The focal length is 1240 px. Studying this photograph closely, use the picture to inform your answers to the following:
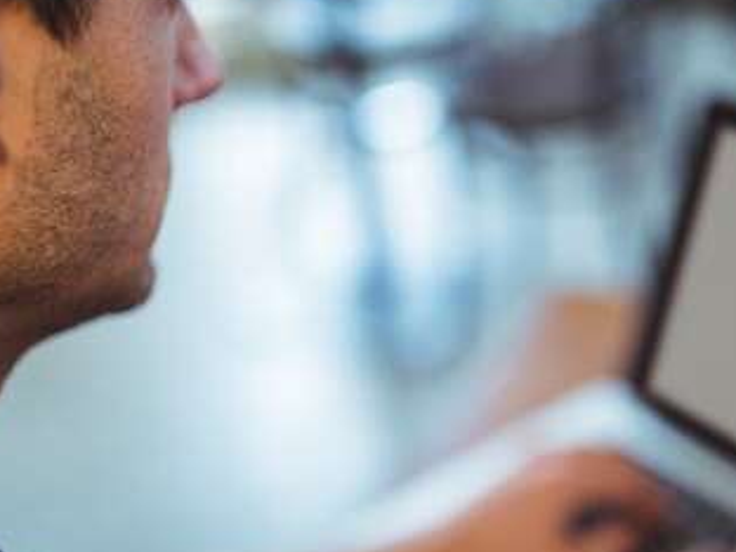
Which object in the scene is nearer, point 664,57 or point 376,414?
point 376,414

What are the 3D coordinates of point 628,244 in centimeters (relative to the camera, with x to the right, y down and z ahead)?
(63, -8, 296)

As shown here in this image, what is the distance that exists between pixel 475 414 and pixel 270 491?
3.90ft

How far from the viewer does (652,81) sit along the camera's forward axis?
2.51 meters

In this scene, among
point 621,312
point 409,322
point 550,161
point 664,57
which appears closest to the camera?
point 621,312

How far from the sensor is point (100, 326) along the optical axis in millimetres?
2888

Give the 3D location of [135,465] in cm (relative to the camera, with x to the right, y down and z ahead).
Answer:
(-44, 36, 238)

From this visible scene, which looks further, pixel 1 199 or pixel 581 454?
pixel 581 454

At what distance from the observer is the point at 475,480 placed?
3.34 feet

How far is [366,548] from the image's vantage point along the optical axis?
92 centimetres

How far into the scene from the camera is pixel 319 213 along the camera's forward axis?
3.32 metres

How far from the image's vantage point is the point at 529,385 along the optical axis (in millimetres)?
1155

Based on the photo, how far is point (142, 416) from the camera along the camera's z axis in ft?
8.32

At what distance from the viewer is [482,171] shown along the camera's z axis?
3.38 metres

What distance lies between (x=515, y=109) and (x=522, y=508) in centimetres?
157

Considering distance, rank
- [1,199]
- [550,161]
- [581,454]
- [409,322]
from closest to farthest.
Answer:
[1,199] → [581,454] → [409,322] → [550,161]

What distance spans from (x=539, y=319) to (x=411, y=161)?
2.25 metres

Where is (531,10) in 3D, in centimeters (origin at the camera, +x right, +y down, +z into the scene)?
(46, -74, 350)

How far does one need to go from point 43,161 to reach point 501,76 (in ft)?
6.72

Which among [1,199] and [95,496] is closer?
[1,199]

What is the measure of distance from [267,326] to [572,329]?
1.66m

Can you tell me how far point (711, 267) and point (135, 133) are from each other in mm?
545

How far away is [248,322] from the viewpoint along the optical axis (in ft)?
9.38
